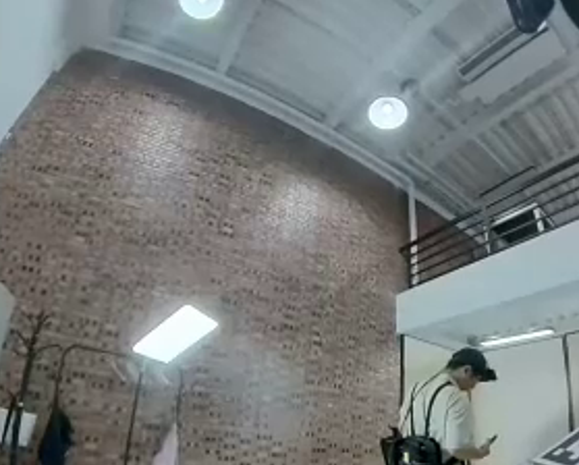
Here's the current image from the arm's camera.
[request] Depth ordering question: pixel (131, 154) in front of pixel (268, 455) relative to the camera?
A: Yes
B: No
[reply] B
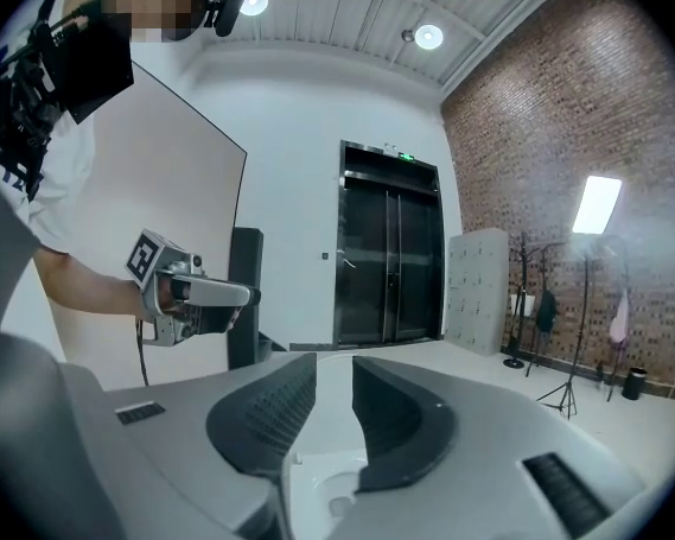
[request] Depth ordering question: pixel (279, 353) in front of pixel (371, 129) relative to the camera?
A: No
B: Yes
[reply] B
